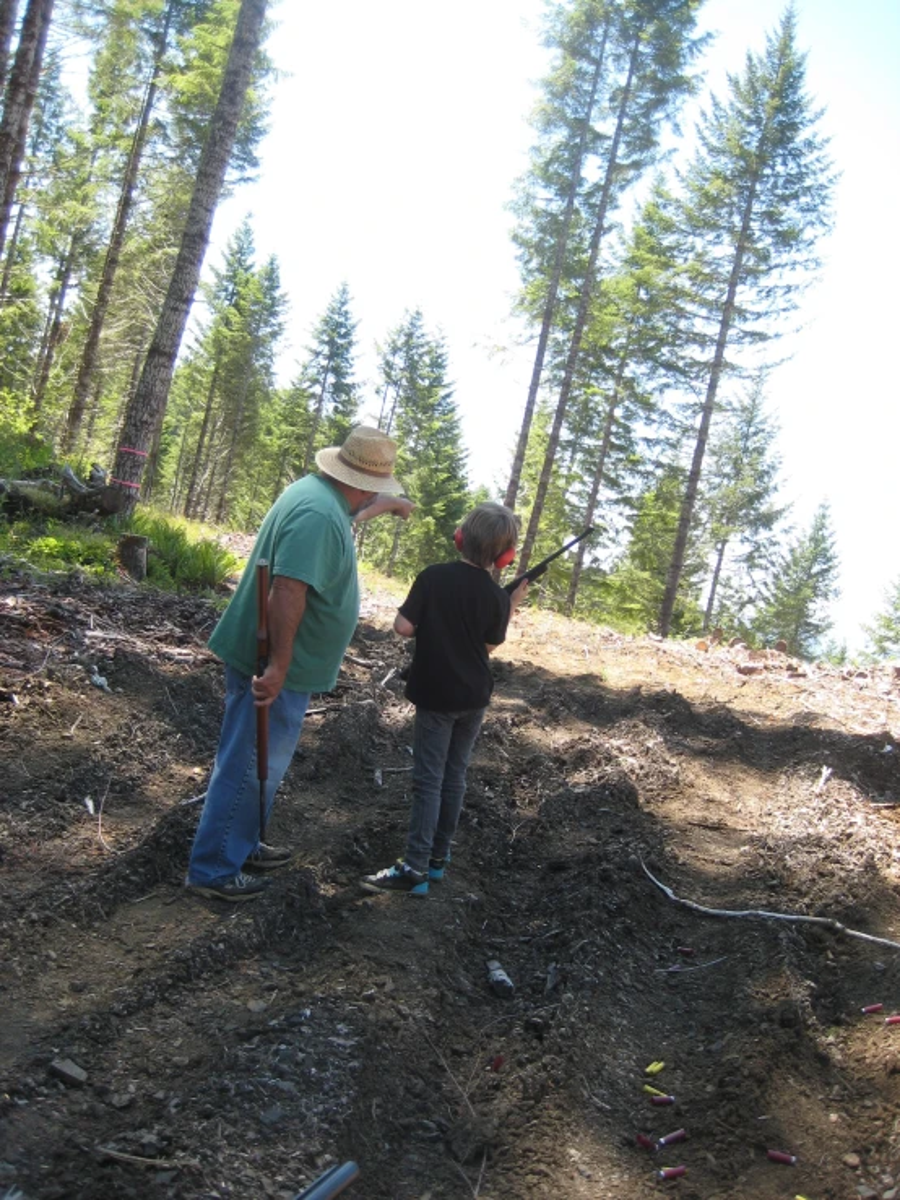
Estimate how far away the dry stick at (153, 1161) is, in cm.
224.6
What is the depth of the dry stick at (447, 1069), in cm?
300.6
